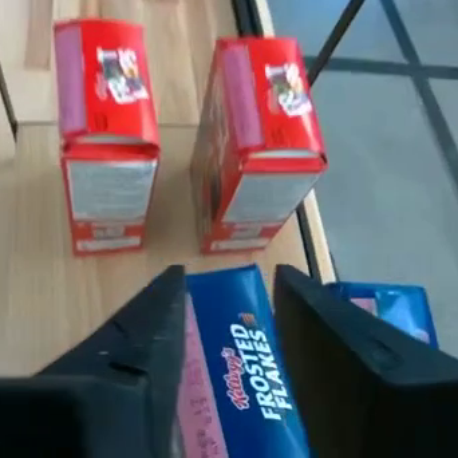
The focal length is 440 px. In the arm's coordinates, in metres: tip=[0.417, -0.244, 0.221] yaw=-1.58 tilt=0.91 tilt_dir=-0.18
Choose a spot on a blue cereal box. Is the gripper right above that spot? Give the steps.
Blue cereal box: at (237, 417)
Where the gripper would land: (205, 331)
Gap right in the image ≈ 0.010 m
Gap up in the image ≈ -0.026 m
Image right, in the arm's axes = (cos(yaw), sin(yaw)) = (cos(-1.58), sin(-1.58)) = (-0.009, -1.000)
Image up, in the arm's axes = (-sin(yaw), cos(yaw)) = (1.000, -0.009)
Move = gap right * image right + gap up * image up = 0.010 * (-0.009, -1.000) + (-0.026) * (1.000, -0.009) = (-0.026, -0.010) m
New position = tip + move = (0.417, -0.244) + (-0.026, -0.010) = (0.391, -0.254) m
Length of the move = sqrt((-0.026)^2 + (-0.010)^2) = 0.028 m
Lined up (within 0.02 m)? 0.028 >= 0.02, so no
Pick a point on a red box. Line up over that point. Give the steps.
Red box: at (259, 157)
Where the gripper would land: (205, 331)
Gap right in the image ≈ 0.022 m
Gap up in the image ≈ 0.073 m
Image right, in the arm's axes = (cos(yaw), sin(yaw)) = (cos(-1.58), sin(-1.58)) = (-0.009, -1.000)
Image up, in the arm's axes = (-sin(yaw), cos(yaw)) = (1.000, -0.009)
Move = gap right * image right + gap up * image up = 0.022 * (-0.009, -1.000) + 0.073 * (1.000, -0.009) = (0.073, -0.023) m
New position = tip + move = (0.417, -0.244) + (0.073, -0.023) = (0.490, -0.267) m
Length of the move = sqrt(0.073^2 + (-0.023)^2) = 0.077 m
Already lined up (within 0.02 m)? 0.077 >= 0.02, so no
